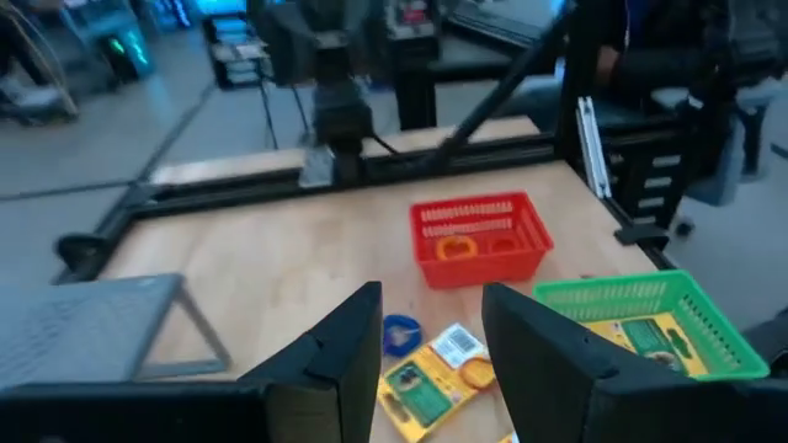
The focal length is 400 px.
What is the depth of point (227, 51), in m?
0.306
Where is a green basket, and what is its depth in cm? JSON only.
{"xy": [589, 300], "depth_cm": 39.4}
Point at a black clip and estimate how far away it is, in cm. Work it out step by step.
Position in the image: (644, 235)
Edge pixels: (615, 231), (667, 239)
Size in pixels = sqrt((667 - 615)^2 + (239 - 231)^2) = 53 px
True size ≈ 6.2 cm
Depth = focal length * true size / size in pixels = 400 * 6.2 / 53 = 46.8 cm
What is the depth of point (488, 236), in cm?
52.6
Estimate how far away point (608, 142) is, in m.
0.650
